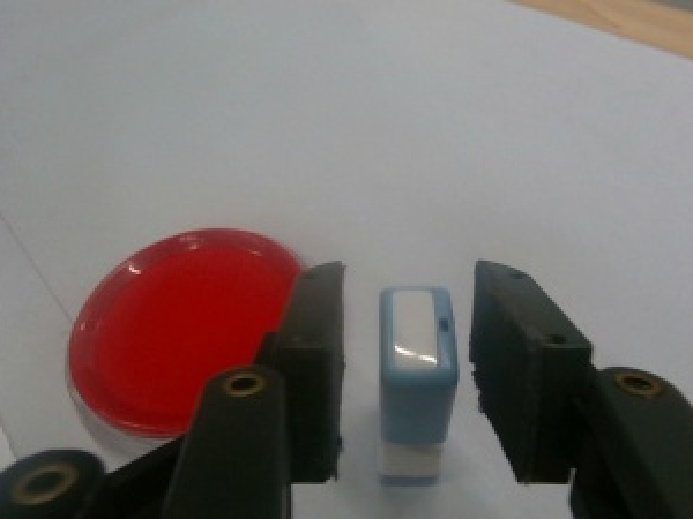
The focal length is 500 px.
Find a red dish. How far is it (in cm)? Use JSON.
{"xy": [179, 312], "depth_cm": 16.2}
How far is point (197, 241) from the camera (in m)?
0.178
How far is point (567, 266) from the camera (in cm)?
17.9
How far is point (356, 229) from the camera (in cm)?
19.7
